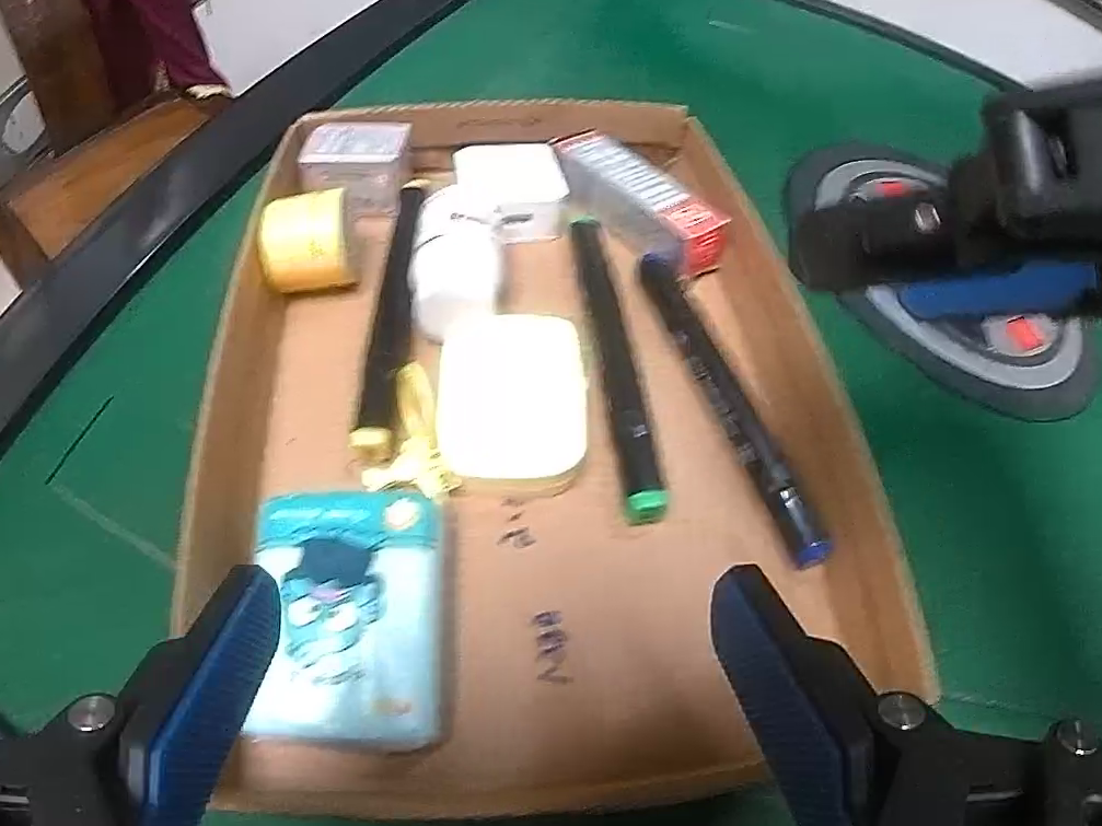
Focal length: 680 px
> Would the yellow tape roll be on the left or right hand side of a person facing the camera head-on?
Right
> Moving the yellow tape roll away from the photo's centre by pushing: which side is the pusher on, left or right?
Right
